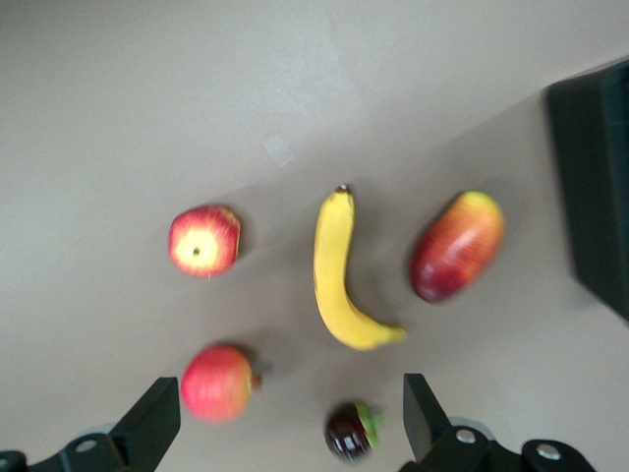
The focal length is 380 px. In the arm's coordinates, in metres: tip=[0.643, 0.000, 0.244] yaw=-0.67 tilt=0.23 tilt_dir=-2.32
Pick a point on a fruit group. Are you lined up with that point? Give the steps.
Fruit group: pixel (219, 381)
Spot straight below the gripper: (312, 222)
Error right in the picture ≈ -0.098 m
Error up in the picture ≈ -0.152 m
Picture right, in the arm's axes = (cos(yaw), sin(yaw)) = (cos(-0.67), sin(-0.67)) = (0.784, -0.621)
Picture up, in the arm's axes = (-sin(yaw), cos(yaw)) = (0.621, 0.784)
Move = error right × picture right + error up × picture up = -0.098 × (0.784, -0.621) + (-0.152) × (0.621, 0.784) = (-0.171, -0.058) m
New position = tip + move = (0.643, 0.000) + (-0.171, -0.058) = (0.472, -0.058) m
Distance to move = √((-0.171)² + (-0.058)²) = 0.181 m
Lined up (within 0.02 m)? 0.181 ≥ 0.02, so no
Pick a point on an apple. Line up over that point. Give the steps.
Apple: pixel (203, 236)
Spot straight below the gripper: (312, 222)
Error right in the picture ≈ -0.096 m
Error up in the picture ≈ 0.007 m (measured in the arm's xy plane; from this camera angle, the point appears below the landing spot)
Picture right, in the arm's axes = (cos(yaw), sin(yaw)) = (cos(-0.67), sin(-0.67)) = (0.784, -0.621)
Picture up, in the arm's axes = (-sin(yaw), cos(yaw)) = (0.621, 0.784)
Move = error right × picture right + error up × picture up = -0.096 × (0.784, -0.621) + 0.007 × (0.621, 0.784) = (-0.071, 0.065) m
New position = tip + move = (0.643, 0.000) + (-0.071, 0.065) = (0.572, 0.065) m
Distance to move = √((-0.071)² + 0.065²) = 0.096 m
Lined up to begin with (within 0.02 m)? 0.096 ≥ 0.02, so no
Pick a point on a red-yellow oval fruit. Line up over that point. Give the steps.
Red-yellow oval fruit: pixel (459, 243)
Spot straight below the gripper: (312, 222)
Error right in the picture ≈ 0.141 m
Error up in the picture ≈ -0.008 m
Picture right, in the arm's axes = (cos(yaw), sin(yaw)) = (cos(-0.67), sin(-0.67)) = (0.784, -0.621)
Picture up, in the arm's axes = (-sin(yaw), cos(yaw)) = (0.621, 0.784)
Move = error right × picture right + error up × picture up = 0.141 × (0.784, -0.621) + (-0.008) × (0.621, 0.784) = (0.106, -0.094) m
New position = tip + move = (0.643, 0.000) + (0.106, -0.094) = (0.749, -0.094) m
Distance to move = √(0.106² + (-0.094)²) = 0.142 m
Lined up to begin with (within 0.02 m)? 0.142 ≥ 0.02, so no
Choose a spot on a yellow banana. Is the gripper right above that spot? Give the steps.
Yellow banana: pixel (359, 331)
Spot straight below the gripper: (312, 222)
Error right in the picture ≈ 0.050 m
Error up in the picture ≈ -0.116 m
Picture right, in the arm's axes = (cos(yaw), sin(yaw)) = (cos(-0.67), sin(-0.67)) = (0.784, -0.621)
Picture up, in the arm's axes = (-sin(yaw), cos(yaw)) = (0.621, 0.784)
Move = error right × picture right + error up × picture up = 0.050 × (0.784, -0.621) + (-0.116) × (0.621, 0.784) = (-0.033, -0.122) m
New position = tip + move = (0.643, 0.000) + (-0.033, -0.122) = (0.610, -0.122) m
Distance to move = √((-0.033)² + (-0.122)²) = 0.126 m
Lined up (within 0.02 m)? 0.126 ≥ 0.02, so no
